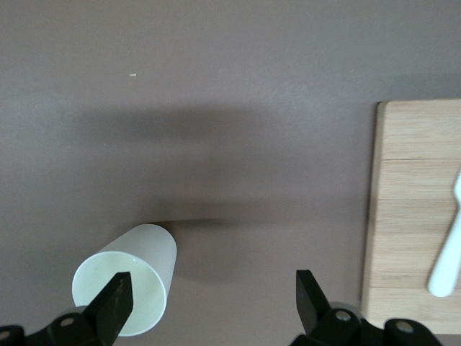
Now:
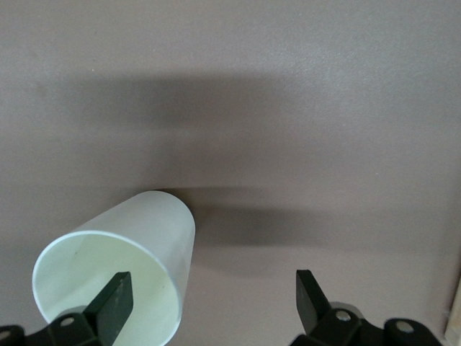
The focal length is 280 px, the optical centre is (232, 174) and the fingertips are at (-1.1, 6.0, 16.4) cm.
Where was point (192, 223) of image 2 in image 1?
[175, 246]
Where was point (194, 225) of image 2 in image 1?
[176, 248]
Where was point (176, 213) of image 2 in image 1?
[164, 239]
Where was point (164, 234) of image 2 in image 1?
[156, 253]
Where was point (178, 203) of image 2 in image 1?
[166, 233]
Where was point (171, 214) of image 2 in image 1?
[160, 240]
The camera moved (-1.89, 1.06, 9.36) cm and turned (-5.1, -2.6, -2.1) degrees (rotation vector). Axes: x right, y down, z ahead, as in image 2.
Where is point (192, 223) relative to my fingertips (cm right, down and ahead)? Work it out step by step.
Same point in image 1: (175, 246)
Lens distortion: small
Corrected for the turn = (175, 246) rotated by (5.1, 2.6, 2.1) degrees = (187, 218)
Disparity in x = 187 - 192 = -5 px, too small to triangulate
Depth ~ 19.8 cm
Right of the camera = (x - centre x) * depth / focal length = (192 - 232) * 19.8 / 280 = -2.8 cm
Down from the camera = (y - centre y) * depth / focal length = (223 - 174) * 19.8 / 280 = 3.5 cm
Offset = (right, down, depth) - fingertips = (-2.8, 3.5, 19.8) - (-1.1, 6.0, 16.4) = (-1.7, -2.5, 3.4) cm
Would closing now pinch that exact spot? no
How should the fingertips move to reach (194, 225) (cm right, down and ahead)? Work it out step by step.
Same point in image 1: (176, 248)
Lens distortion: small
Corrected for the turn = (176, 248) rotated by (5.1, 2.6, 2.1) degrees = (188, 220)
Disparity in x = 188 - 194 = -6 px, too small to triangulate
Depth ~ 20.2 cm
Right of the camera = (x - centre x) * depth / focal length = (194 - 232) * 20.2 / 280 = -2.7 cm
Down from the camera = (y - centre y) * depth / focal length = (225 - 174) * 20.2 / 280 = 3.7 cm
Offset = (right, down, depth) - fingertips = (-2.7, 3.7, 20.2) - (-1.1, 6.0, 16.4) = (-1.6, -2.3, 3.8) cm
Would closing now pinch that exact spot? no
